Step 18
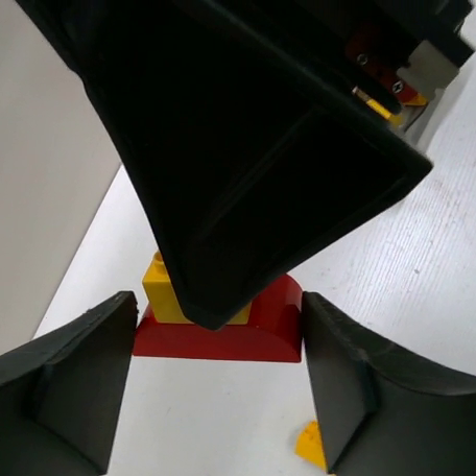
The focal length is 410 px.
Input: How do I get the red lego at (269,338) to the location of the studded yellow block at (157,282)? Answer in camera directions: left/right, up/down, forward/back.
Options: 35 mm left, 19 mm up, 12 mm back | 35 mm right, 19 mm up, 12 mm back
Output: 35 mm left, 19 mm up, 12 mm back
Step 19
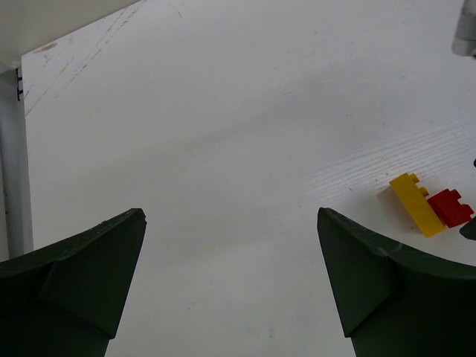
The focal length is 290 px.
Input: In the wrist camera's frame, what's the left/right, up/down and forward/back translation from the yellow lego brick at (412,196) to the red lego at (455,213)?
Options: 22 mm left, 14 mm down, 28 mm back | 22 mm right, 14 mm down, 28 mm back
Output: 22 mm right, 14 mm down, 28 mm back
